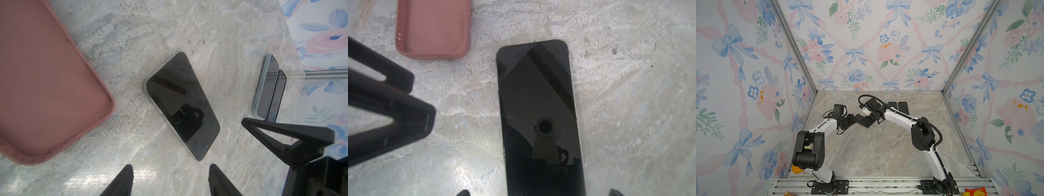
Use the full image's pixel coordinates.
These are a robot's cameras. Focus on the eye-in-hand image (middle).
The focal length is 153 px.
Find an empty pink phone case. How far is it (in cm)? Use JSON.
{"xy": [434, 14], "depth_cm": 16.4}
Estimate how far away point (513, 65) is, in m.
0.150
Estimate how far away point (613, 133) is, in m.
0.145
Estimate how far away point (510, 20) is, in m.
0.158
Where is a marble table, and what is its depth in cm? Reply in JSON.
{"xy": [664, 116], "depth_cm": 14.3}
